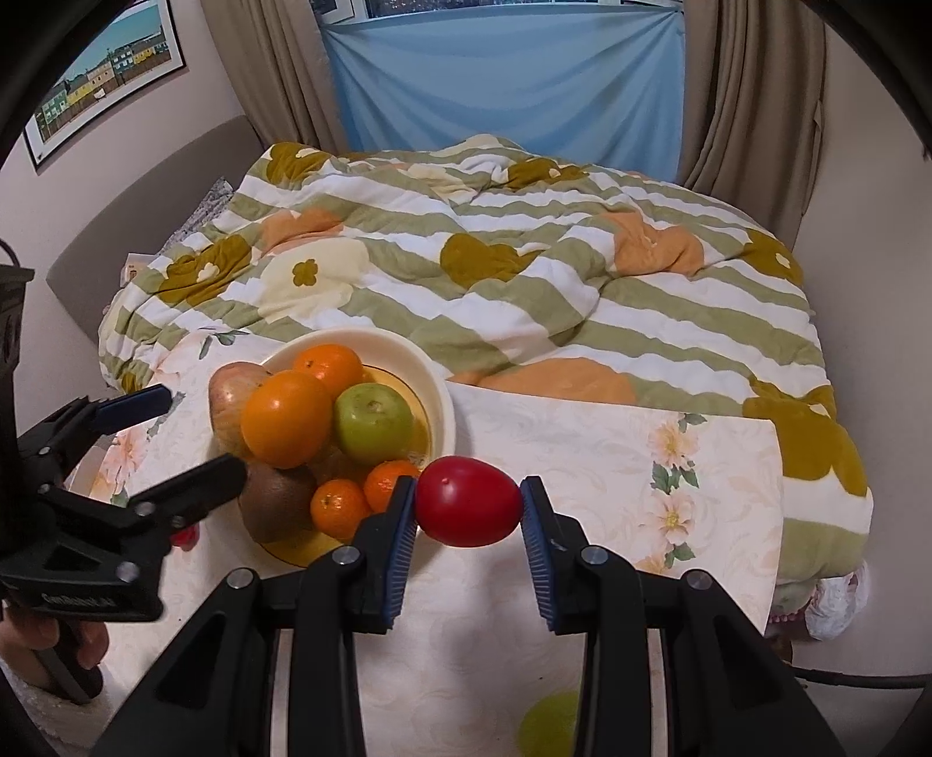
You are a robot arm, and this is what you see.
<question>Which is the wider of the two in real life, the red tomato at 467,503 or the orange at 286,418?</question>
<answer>orange</answer>
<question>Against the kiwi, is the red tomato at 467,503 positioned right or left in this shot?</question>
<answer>right</answer>
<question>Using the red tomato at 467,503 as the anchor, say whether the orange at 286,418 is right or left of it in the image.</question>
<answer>left</answer>
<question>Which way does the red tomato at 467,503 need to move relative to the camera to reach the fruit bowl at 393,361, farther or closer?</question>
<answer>farther</answer>
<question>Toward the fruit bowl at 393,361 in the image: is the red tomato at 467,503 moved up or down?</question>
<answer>up</answer>
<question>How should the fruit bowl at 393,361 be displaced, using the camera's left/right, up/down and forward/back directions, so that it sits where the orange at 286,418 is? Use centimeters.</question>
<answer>left by 3.8, then down by 3.8, then back by 9.4</answer>
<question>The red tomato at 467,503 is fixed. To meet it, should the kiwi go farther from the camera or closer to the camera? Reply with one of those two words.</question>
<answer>closer</answer>
